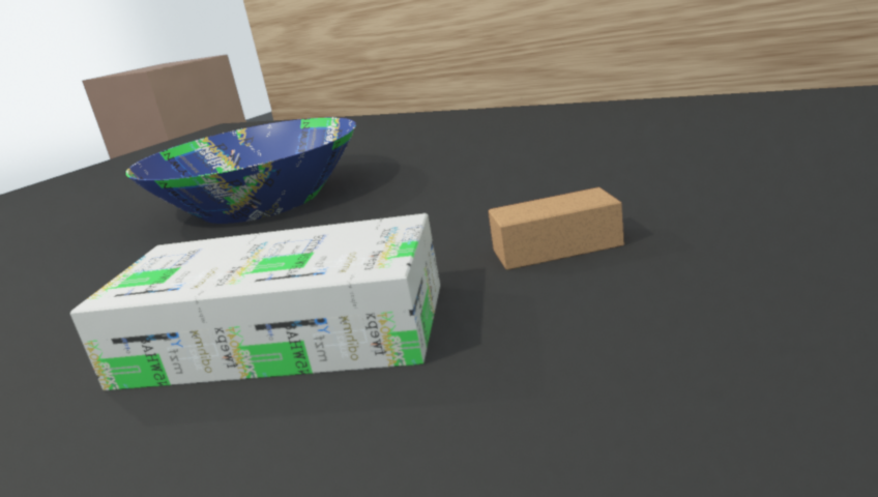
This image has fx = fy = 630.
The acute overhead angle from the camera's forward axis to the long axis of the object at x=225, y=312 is 81 deg.
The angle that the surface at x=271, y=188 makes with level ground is 49 deg.
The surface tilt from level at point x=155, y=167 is 55 deg.
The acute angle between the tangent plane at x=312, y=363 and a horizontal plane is 90 deg.
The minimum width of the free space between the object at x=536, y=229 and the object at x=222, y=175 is 6.4 in.
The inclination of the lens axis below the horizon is 22 deg.
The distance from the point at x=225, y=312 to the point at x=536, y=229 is 6.0 in.
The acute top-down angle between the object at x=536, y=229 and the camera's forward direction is 85 deg.
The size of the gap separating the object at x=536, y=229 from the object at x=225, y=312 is 1.4 in.
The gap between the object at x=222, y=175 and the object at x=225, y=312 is 4.2 in.
